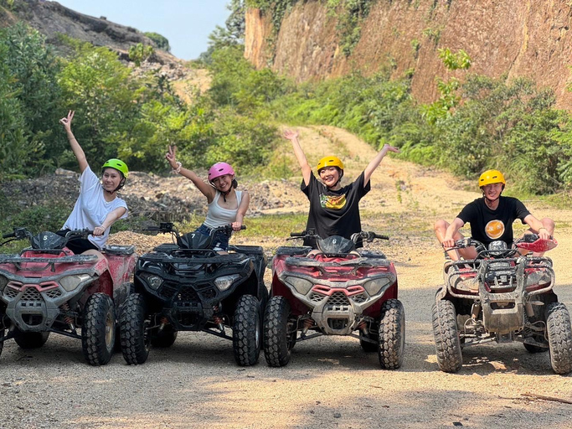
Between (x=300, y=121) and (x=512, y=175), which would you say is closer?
(x=512, y=175)

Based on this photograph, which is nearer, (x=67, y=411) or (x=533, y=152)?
(x=67, y=411)

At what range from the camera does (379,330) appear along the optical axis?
724 centimetres

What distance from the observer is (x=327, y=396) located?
20.4 ft

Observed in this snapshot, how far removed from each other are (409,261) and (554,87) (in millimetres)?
15471

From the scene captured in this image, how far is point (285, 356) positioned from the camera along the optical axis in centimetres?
723

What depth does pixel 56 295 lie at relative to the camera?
7.01 metres

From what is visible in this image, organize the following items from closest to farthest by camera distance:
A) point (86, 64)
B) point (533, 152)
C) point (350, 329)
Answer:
point (350, 329), point (533, 152), point (86, 64)

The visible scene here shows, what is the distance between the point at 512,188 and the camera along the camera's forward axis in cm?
2637

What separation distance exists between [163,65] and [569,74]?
5173 cm

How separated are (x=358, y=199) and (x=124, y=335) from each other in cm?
250

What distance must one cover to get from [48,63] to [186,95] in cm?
3209

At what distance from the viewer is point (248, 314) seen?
23.5 ft

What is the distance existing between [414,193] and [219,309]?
22.6m

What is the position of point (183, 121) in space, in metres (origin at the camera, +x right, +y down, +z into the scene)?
(-4.34, -3.93, 36.44)

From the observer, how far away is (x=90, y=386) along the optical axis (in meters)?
6.36

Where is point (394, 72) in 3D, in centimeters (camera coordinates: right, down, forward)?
(600, -788, 4742)

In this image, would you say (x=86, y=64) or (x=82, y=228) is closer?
(x=82, y=228)

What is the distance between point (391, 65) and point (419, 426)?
43.7 m

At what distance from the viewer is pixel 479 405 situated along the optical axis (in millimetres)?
6048

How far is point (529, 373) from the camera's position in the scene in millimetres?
7264

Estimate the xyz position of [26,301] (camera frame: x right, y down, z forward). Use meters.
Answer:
(-2.10, 0.70, 6.96)

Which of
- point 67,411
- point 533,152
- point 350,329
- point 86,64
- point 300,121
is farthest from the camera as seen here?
point 300,121
